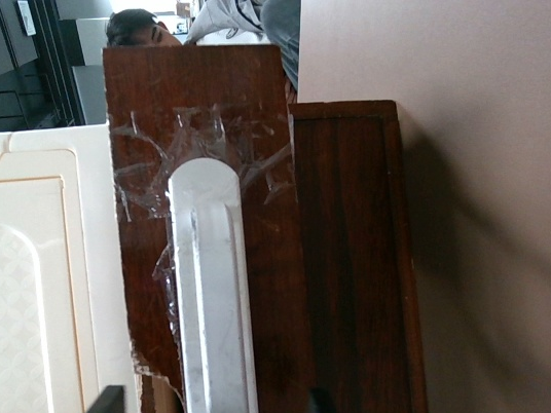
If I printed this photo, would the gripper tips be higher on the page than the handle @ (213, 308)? no
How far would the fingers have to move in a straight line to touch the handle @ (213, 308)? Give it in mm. 41
